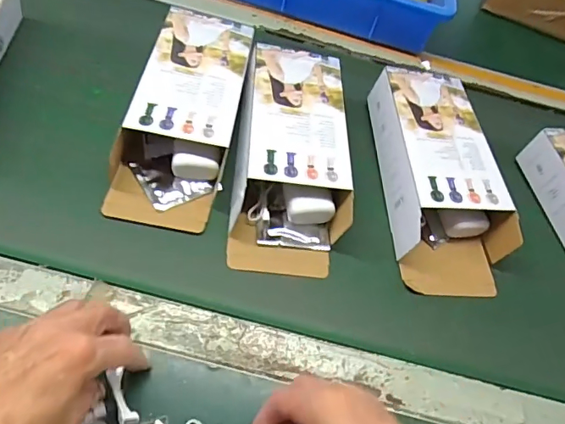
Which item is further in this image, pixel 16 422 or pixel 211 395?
pixel 211 395

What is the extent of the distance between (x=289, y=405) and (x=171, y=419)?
0.302 ft

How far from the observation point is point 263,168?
0.426 meters

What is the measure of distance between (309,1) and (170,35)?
0.212 m

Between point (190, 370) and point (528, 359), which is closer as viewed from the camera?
point (190, 370)

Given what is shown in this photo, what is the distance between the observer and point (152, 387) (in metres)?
0.343

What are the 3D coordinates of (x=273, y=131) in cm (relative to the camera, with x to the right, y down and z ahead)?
(-0.9, -7.7, 45.4)

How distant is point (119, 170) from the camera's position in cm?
45.1

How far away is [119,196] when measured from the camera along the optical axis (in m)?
0.437

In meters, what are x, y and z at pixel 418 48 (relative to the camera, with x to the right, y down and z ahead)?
(0.184, -0.220, 0.633)

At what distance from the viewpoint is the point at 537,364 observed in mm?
436

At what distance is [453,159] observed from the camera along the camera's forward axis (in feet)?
1.551

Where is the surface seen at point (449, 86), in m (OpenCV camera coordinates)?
(0.192, -0.143, 0.540)

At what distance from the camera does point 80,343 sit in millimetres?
266

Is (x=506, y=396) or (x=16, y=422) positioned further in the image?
(x=506, y=396)

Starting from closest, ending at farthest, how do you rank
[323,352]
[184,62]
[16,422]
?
[16,422] → [323,352] → [184,62]

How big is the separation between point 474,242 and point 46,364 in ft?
1.305

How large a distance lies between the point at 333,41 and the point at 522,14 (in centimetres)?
34.1

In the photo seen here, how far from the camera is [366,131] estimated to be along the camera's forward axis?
0.553 meters

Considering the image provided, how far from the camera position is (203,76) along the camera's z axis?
1.567 ft

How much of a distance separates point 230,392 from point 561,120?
0.537 meters

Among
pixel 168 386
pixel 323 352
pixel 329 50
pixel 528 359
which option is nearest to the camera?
pixel 168 386

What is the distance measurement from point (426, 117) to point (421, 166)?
72mm
